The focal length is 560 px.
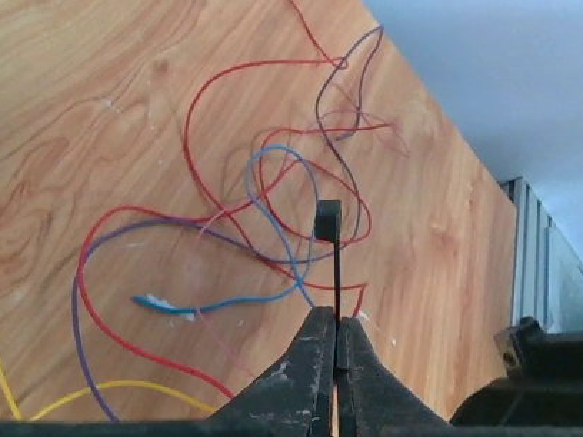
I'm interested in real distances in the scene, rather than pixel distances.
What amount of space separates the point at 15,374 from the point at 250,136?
192mm

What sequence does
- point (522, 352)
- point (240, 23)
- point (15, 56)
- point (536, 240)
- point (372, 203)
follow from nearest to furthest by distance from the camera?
point (522, 352)
point (15, 56)
point (240, 23)
point (372, 203)
point (536, 240)

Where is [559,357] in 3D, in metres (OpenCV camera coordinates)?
(0.097, 0.050, 0.191)

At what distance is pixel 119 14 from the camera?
0.309 meters

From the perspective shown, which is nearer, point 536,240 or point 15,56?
point 15,56

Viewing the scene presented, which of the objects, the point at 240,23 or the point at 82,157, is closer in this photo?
the point at 82,157

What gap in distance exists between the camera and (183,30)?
33.9 cm

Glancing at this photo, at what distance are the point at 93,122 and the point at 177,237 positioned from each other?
0.218ft

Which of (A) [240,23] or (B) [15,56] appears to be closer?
(B) [15,56]

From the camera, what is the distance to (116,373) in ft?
0.763

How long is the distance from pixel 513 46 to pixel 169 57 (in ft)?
1.317

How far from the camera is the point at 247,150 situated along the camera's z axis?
0.339 metres

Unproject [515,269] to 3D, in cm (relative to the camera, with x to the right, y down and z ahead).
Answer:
(23.5, 5.3, 56.6)

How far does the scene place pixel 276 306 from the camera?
0.309 m

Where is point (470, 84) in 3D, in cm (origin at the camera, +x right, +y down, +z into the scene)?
(19.9, -14.8, 61.5)

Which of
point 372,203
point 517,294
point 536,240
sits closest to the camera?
point 372,203

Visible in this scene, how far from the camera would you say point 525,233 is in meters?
0.624

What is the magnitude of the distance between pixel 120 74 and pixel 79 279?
4.45 inches

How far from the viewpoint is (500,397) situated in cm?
19.2

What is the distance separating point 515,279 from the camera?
1.826 ft

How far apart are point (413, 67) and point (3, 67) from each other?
1.501ft

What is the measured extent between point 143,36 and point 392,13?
34.7 centimetres

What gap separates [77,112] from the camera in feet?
0.880
